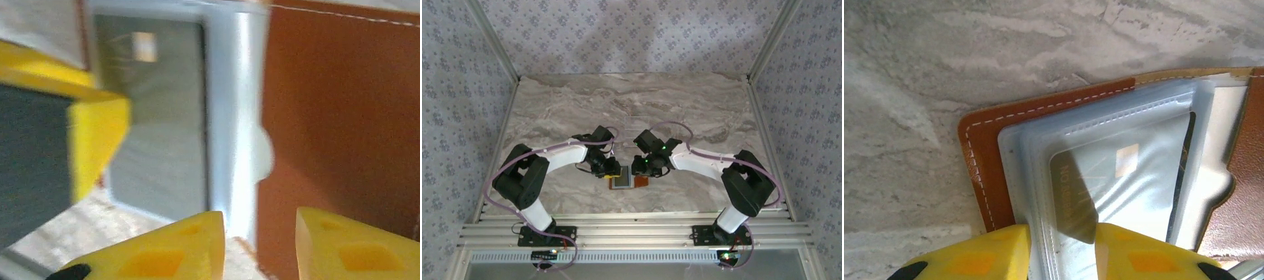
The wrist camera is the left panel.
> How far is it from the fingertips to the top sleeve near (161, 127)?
Approximately 63 mm.
